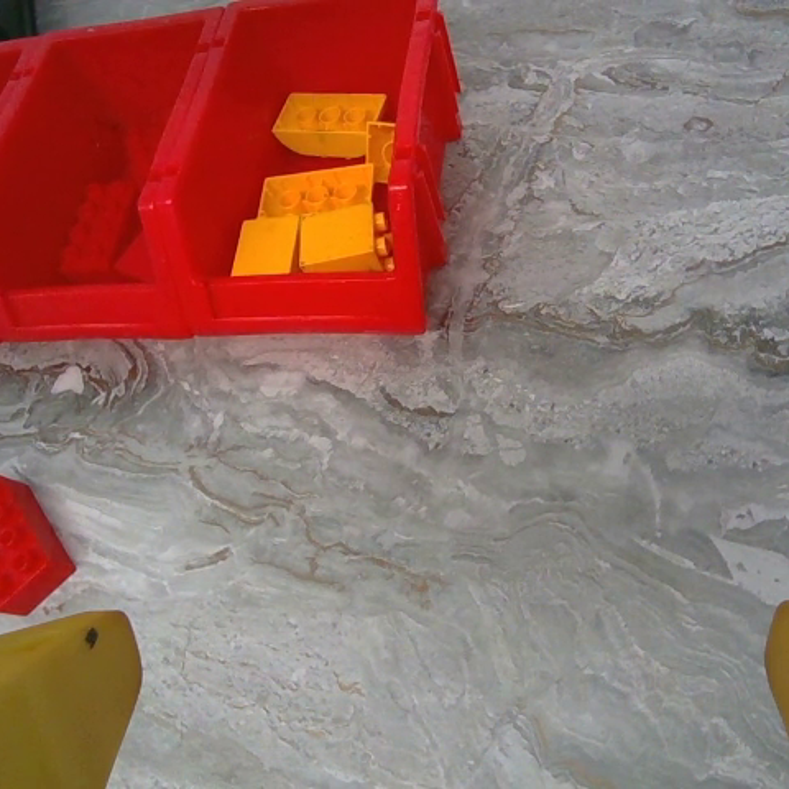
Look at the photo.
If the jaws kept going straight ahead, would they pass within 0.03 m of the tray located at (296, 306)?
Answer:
nope
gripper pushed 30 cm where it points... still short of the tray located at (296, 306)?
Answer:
nope
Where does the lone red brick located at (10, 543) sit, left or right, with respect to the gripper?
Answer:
left
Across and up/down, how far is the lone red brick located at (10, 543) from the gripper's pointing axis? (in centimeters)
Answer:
left: 20.7 cm / down: 12.0 cm
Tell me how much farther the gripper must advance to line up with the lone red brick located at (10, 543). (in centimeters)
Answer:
~17.4 cm
